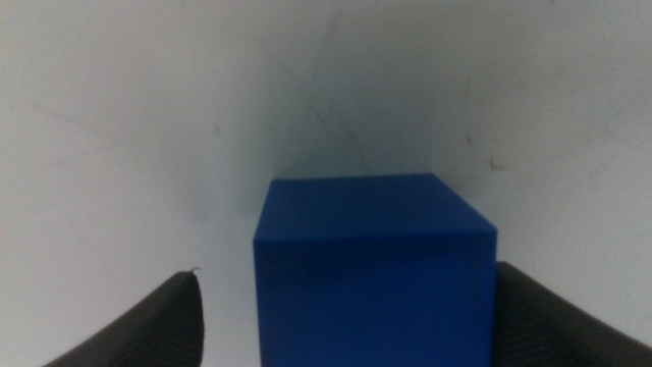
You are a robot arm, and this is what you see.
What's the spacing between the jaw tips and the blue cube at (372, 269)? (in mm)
25mm
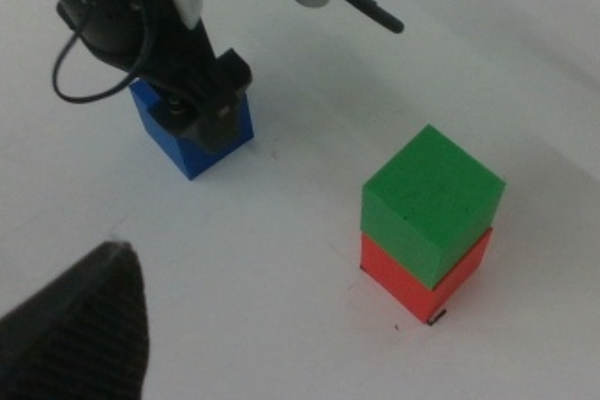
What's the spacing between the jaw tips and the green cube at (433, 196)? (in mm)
262mm
